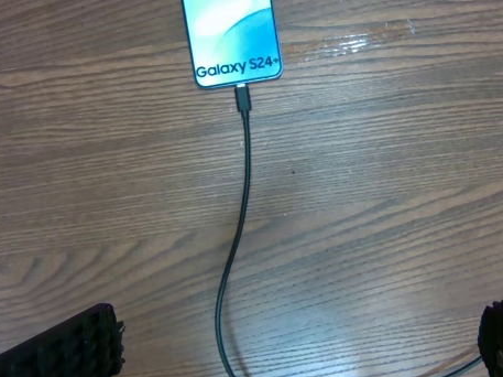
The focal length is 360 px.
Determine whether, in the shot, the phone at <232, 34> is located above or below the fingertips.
Above
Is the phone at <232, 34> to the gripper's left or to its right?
Left
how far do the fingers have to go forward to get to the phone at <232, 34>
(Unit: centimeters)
About 25.6 cm
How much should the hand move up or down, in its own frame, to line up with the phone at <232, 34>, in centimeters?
6.4 cm up
